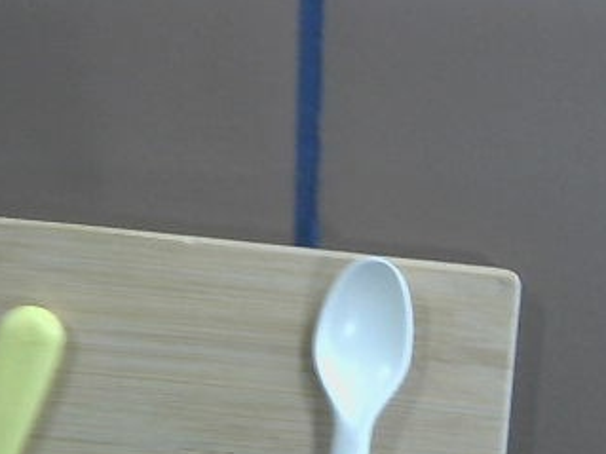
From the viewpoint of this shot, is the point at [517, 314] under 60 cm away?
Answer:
yes
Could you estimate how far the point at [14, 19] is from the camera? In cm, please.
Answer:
32.6 cm
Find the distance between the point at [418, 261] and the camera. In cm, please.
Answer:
31.7 cm
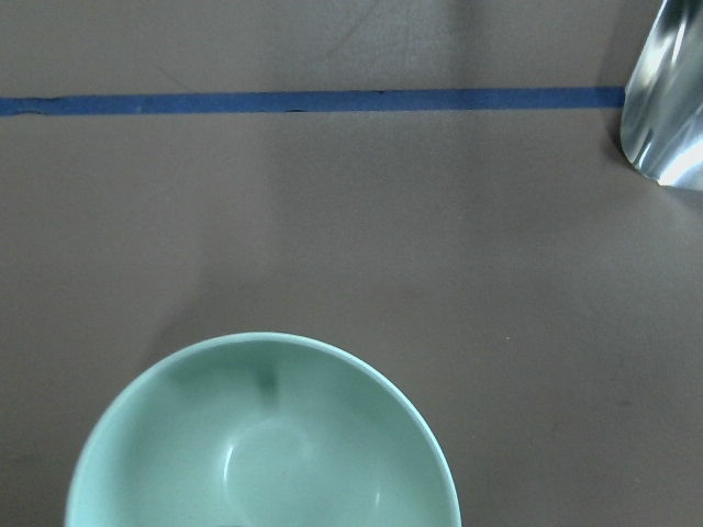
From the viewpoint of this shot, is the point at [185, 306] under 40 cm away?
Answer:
yes
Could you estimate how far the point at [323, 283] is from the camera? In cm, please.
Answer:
23.6 cm
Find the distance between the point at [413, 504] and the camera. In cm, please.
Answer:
20.0 cm
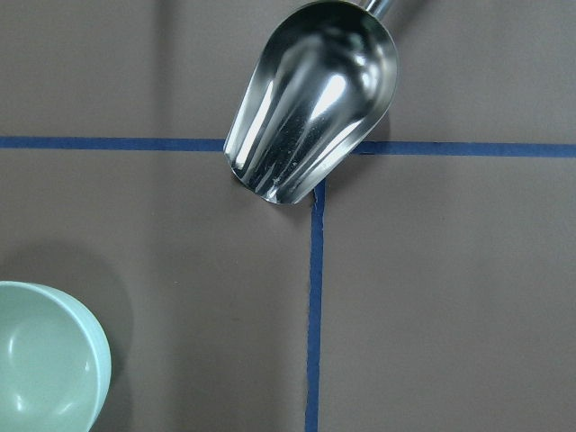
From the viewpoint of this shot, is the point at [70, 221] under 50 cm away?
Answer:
yes
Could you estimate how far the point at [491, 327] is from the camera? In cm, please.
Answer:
31.4 cm
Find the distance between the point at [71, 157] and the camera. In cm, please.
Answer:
34.5 cm
